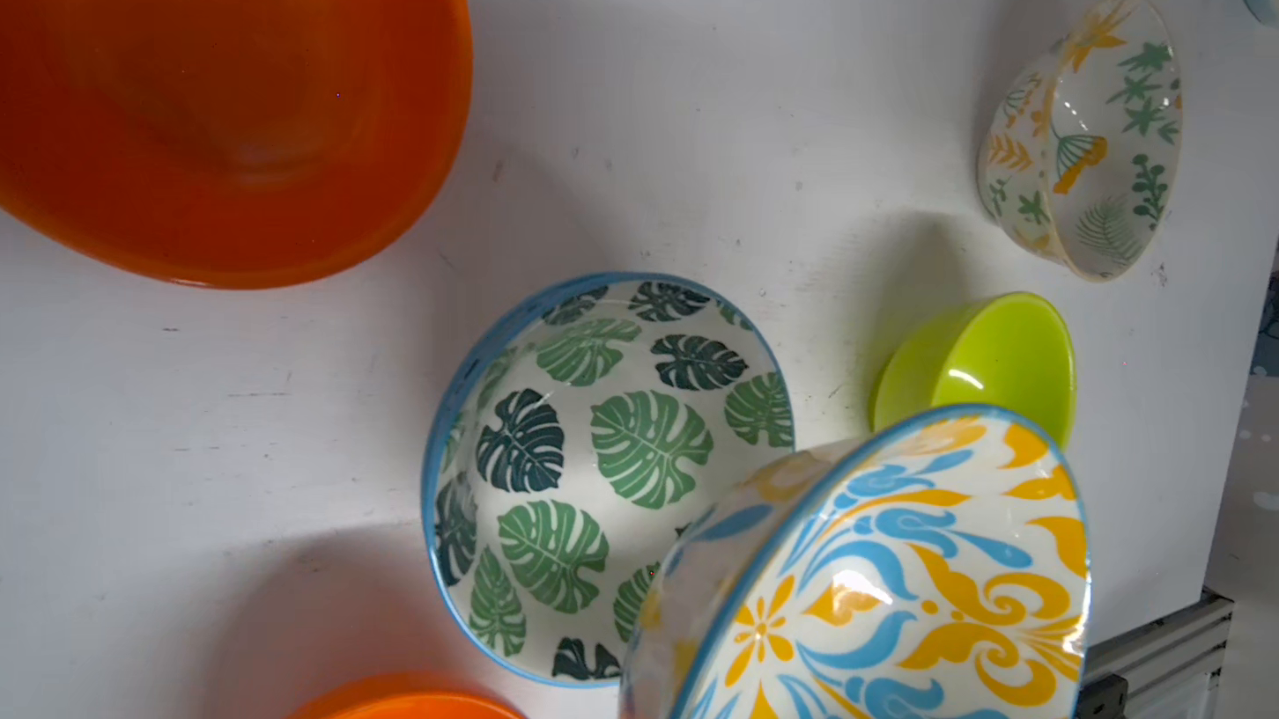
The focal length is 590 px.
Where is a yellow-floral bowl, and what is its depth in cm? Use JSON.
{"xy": [858, 641], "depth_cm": 15.6}
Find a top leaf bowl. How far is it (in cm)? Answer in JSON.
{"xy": [617, 404], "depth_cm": 22.2}
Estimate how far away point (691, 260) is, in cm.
25.1
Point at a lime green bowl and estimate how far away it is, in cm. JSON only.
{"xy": [993, 352], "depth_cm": 29.6}
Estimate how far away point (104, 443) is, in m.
0.172
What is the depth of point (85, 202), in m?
0.129
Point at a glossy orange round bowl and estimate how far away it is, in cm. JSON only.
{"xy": [195, 88], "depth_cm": 16.0}
